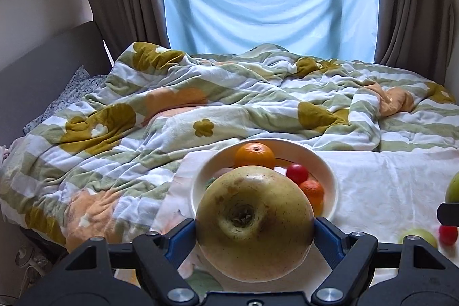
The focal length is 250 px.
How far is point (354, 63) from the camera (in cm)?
113.6
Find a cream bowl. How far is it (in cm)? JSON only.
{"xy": [329, 178], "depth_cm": 32.6}
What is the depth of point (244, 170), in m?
0.131
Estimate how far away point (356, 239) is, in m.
0.097
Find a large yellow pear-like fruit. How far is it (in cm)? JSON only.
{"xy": [255, 222], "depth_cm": 11.7}
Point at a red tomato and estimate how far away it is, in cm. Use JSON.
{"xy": [448, 234], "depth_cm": 25.2}
